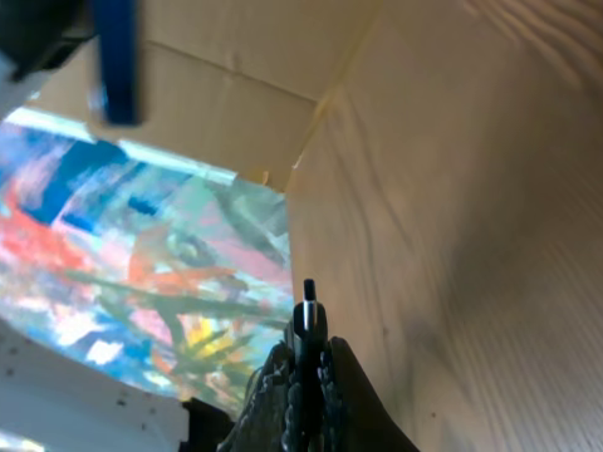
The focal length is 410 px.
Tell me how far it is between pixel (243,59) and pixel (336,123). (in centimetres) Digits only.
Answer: 19.4
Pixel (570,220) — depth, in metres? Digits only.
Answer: 0.242
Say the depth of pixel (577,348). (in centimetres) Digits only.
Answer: 22.0
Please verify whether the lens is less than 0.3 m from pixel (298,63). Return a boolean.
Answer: False
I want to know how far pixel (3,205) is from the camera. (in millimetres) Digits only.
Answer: 876
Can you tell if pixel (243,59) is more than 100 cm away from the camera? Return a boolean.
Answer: False
